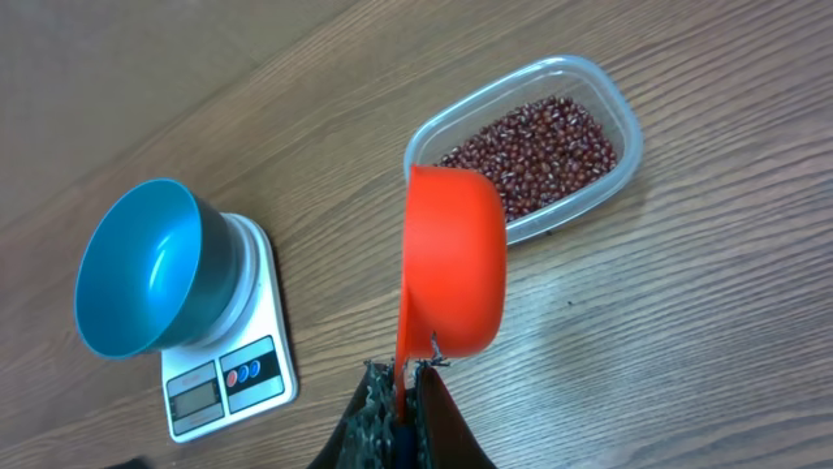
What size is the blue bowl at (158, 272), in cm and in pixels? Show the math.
Actual size ≈ 16.4 cm
Opposite edges: (97, 352), (207, 205)
Apparent size = sqrt((207 - 97)^2 + (352 - 205)^2) = 184 px
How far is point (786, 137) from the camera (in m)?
0.294
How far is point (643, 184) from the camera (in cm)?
32.4
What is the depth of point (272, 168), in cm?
49.8
